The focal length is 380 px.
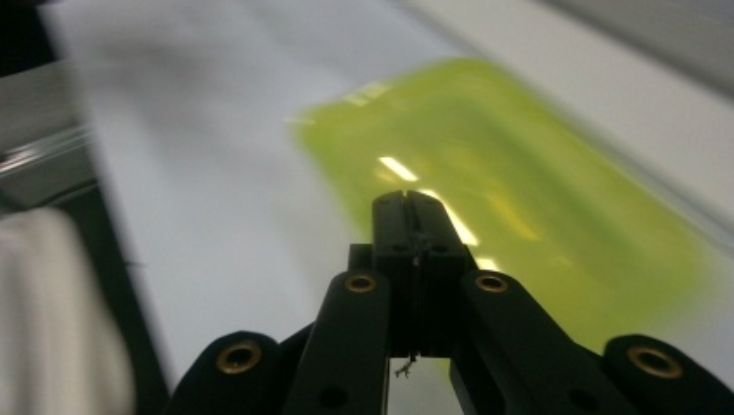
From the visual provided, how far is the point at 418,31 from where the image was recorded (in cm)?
30.1

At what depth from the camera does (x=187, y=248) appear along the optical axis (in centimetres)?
19.9

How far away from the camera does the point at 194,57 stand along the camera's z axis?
293 millimetres

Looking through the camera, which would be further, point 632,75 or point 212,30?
point 212,30

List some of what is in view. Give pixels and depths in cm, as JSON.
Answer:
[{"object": "green lid", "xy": [537, 215], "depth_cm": 20.0}]

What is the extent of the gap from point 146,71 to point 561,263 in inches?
12.27

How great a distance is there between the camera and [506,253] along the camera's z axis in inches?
7.46

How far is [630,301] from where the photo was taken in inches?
6.86

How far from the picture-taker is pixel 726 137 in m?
0.21

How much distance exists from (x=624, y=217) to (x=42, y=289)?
32.3cm

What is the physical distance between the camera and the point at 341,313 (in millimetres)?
64

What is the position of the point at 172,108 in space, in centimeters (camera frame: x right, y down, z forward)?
(-13.5, -6.9, 26.1)

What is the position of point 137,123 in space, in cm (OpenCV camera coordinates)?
(-15.5, -5.7, 25.4)

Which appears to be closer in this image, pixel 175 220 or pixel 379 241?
pixel 379 241

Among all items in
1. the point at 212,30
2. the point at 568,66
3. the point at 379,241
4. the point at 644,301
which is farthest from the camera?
the point at 212,30

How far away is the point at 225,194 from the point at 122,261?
71mm

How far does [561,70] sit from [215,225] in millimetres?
238

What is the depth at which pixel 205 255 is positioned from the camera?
0.645 ft
